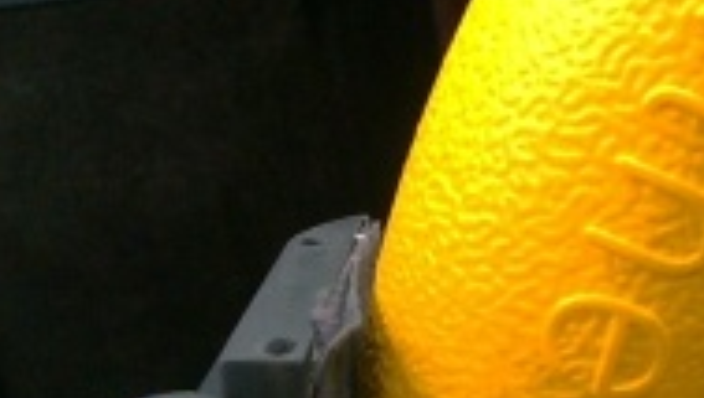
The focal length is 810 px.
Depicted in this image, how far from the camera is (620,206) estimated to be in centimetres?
6.2

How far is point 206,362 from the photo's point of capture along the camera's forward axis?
1194 mm

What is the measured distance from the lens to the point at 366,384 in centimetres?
7.9

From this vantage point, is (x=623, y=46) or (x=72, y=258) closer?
(x=623, y=46)

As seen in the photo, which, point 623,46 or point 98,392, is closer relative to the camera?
point 623,46

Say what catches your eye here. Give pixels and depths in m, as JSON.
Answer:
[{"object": "textured foam", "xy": [623, 254], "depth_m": 0.063}]

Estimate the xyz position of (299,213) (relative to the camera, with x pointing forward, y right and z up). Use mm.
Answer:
(1236, -72, -23)

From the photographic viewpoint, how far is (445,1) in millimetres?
1326

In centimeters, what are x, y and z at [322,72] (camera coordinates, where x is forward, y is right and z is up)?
(122.3, -3.8, 18.5)

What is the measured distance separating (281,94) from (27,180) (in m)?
0.346

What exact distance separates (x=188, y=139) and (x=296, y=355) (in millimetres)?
1088

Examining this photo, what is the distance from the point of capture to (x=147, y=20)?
1084 mm

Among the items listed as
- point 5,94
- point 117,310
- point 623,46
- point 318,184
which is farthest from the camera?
point 318,184

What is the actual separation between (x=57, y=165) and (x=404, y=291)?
1.057 m

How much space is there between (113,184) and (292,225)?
26.0 cm

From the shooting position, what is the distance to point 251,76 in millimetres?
1165

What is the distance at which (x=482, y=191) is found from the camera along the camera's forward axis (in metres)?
0.067

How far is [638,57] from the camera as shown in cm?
6.0
